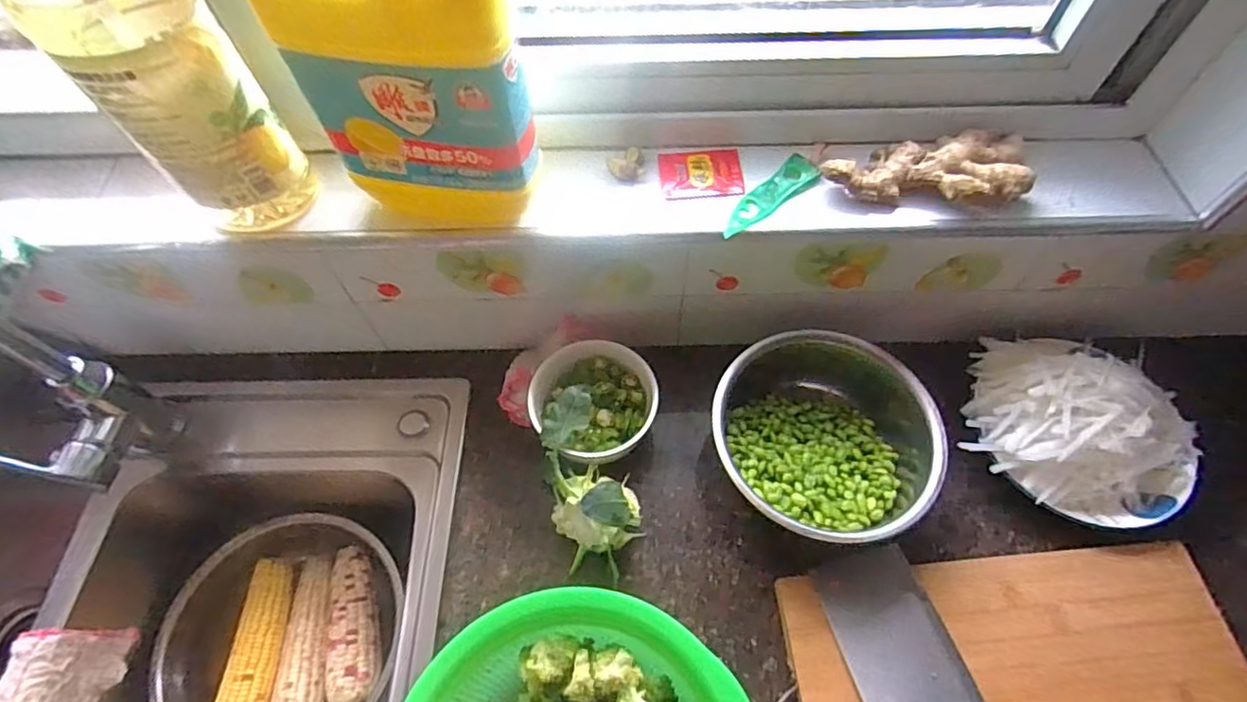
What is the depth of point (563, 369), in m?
0.501
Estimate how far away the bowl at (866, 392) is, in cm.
51.4
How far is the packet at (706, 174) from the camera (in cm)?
49.8
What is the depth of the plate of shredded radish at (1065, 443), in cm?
51.5
